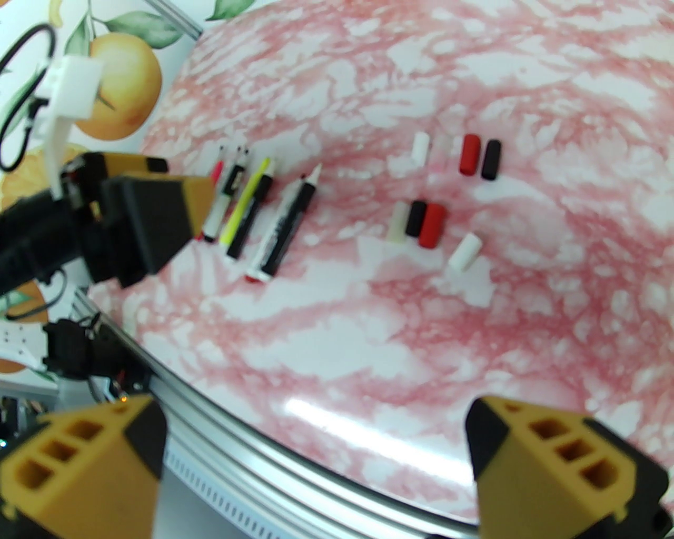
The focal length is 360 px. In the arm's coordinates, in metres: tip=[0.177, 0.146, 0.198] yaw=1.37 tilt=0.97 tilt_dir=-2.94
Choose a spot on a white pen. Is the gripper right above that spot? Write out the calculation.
White pen: pixel (228, 186)
Going straight down, the gripper lands at: (446, 394)
Error right in the image ≈ -0.232 m
Error up in the image ≈ 0.255 m
Image right, in the arm's axes = (cos(yaw), sin(yaw)) = (cos(1.37), sin(1.37)) = (0.199, 0.980)
Image up, in the arm's axes = (-sin(yaw), cos(yaw)) = (-0.980, 0.199)
Move = error right * image right + error up * image up = -0.232 * (0.199, 0.980) + 0.255 * (-0.980, 0.199) = (-0.296, -0.177) m
Goal = tip + move = (0.177, 0.146) + (-0.296, -0.177) = (-0.119, -0.031) m
Length of the move = sqrt((-0.296)^2 + (-0.177)^2) = 0.345 m
Lined up (within 0.02 m)? 0.345 >= 0.02, so no
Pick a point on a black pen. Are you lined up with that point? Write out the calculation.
Black pen: pixel (263, 188)
Going straight down, the gripper lands at: (446, 394)
Error right in the image ≈ -0.176 m
Error up in the image ≈ 0.234 m
Image right, in the arm's axes = (cos(yaw), sin(yaw)) = (cos(1.37), sin(1.37)) = (0.199, 0.980)
Image up, in the arm's axes = (-sin(yaw), cos(yaw)) = (-0.980, 0.199)
Move = error right * image right + error up * image up = -0.176 * (0.199, 0.980) + 0.234 * (-0.980, 0.199) = (-0.264, -0.126) m
Goal = tip + move = (0.177, 0.146) + (-0.264, -0.126) = (-0.087, 0.020) m
Length of the move = sqrt((-0.264)^2 + (-0.126)^2) = 0.293 m
Lined up (within 0.02 m)? 0.293 >= 0.02, so no
